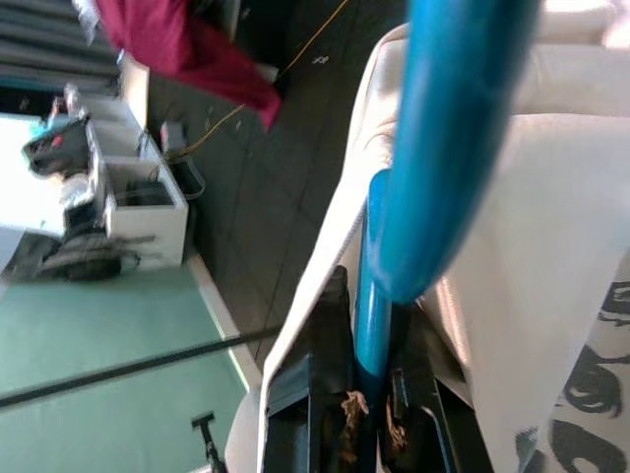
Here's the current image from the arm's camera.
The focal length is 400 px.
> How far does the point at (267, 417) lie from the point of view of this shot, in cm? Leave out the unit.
6
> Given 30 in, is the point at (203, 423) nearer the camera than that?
No.
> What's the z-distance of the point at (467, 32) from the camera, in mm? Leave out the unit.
49
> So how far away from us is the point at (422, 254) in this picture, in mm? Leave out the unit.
58
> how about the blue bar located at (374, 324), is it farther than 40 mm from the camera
Yes.
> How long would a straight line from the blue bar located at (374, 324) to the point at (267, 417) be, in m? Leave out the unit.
0.02
